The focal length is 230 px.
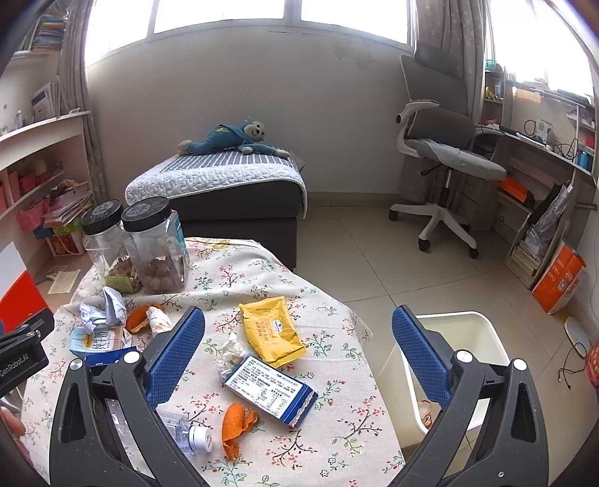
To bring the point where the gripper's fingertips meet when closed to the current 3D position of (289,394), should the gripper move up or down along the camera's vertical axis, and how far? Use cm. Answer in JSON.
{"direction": "down", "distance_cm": 13.6}

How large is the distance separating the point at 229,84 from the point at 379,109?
821 millimetres

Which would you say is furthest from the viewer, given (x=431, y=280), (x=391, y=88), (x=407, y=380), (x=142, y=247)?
(x=391, y=88)

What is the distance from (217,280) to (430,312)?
68.5 centimetres

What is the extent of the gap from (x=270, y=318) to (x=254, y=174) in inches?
16.08

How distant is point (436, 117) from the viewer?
91.0 cm

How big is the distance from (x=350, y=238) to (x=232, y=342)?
87.8 cm

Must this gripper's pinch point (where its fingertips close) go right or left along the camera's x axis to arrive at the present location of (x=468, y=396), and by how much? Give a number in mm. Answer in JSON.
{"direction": "right", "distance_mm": 49}

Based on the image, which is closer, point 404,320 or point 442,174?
point 404,320

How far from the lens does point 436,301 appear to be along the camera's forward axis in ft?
2.388

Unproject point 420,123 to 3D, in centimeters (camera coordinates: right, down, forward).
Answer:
(61.4, -62.1, 94.2)

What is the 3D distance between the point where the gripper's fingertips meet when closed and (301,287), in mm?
313

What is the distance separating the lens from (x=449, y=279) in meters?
0.826

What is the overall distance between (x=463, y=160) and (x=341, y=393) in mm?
912

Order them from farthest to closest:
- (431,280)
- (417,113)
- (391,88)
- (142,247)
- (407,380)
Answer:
(391,88), (417,113), (431,280), (142,247), (407,380)

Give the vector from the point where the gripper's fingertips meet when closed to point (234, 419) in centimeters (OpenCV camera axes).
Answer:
(-7.3, 15.4, 6.3)

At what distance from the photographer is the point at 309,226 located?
114.1cm

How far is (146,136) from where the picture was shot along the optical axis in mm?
940

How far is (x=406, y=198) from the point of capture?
1361 mm

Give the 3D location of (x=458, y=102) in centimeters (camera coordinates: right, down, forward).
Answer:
(93.2, -83.9, 91.9)

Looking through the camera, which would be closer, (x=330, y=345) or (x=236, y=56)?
(x=330, y=345)

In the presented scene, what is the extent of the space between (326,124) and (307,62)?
1.199 feet

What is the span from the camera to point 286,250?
2.430 feet

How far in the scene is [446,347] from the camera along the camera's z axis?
70mm

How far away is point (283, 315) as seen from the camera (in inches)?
13.13

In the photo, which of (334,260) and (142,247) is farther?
(334,260)

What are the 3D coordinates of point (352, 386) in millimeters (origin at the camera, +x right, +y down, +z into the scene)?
(67, 181, 252)
